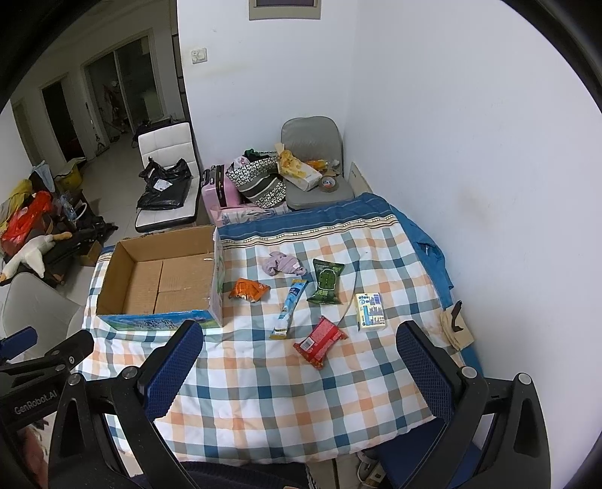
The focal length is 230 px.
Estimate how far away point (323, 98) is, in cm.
117.2
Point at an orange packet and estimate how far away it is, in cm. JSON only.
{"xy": [250, 290], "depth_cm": 54.2}
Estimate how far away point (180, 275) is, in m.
0.602
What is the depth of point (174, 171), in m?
1.283
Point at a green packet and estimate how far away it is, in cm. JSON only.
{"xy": [327, 281], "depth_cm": 55.8}
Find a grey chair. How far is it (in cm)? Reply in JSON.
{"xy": [313, 139], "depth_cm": 133.9}
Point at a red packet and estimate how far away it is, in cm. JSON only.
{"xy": [320, 341], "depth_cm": 49.1}
